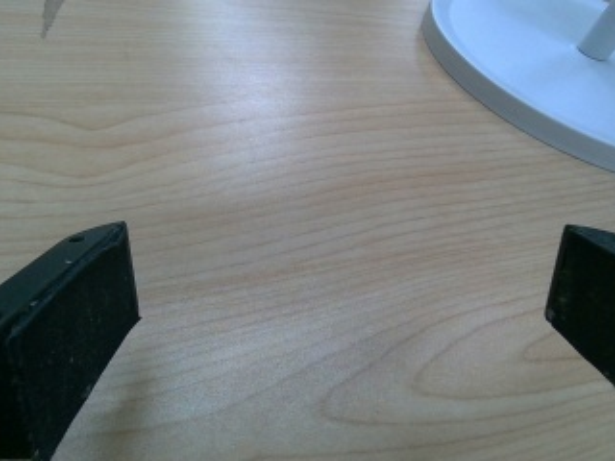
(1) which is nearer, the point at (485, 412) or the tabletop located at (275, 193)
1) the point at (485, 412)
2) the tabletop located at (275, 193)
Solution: 1
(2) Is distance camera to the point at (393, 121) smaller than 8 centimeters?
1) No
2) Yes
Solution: 1
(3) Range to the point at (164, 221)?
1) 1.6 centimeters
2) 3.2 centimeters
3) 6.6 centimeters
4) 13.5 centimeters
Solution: 4
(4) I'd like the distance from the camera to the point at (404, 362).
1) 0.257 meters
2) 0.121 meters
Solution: 2
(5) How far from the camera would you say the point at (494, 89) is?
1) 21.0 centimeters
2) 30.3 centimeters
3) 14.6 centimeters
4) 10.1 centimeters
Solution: 1
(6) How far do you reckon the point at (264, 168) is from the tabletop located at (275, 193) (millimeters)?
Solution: 13 millimeters
